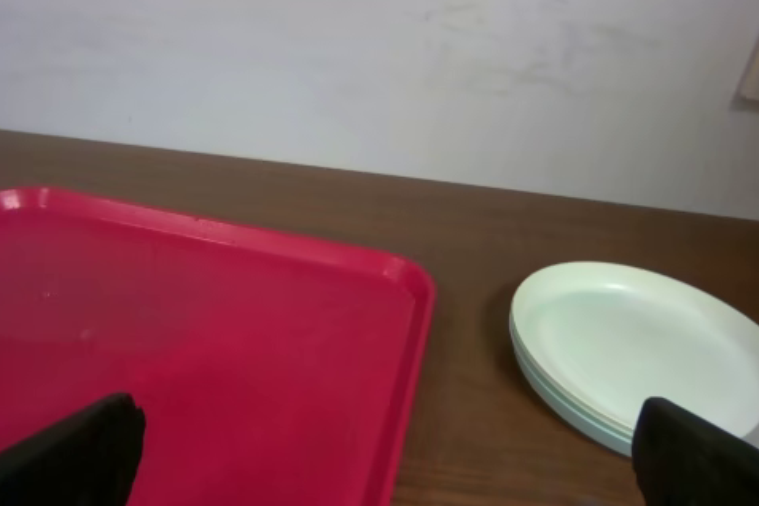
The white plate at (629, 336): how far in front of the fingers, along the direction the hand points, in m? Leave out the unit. 0.258
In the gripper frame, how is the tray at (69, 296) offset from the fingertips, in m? 0.233 to the left / 0.128 down / 0.248 forward
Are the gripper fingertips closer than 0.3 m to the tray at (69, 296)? No.
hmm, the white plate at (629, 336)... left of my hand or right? right
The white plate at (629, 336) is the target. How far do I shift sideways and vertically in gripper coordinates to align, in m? 0.187 to the right / 0.168 down
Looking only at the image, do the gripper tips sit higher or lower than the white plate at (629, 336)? Lower.
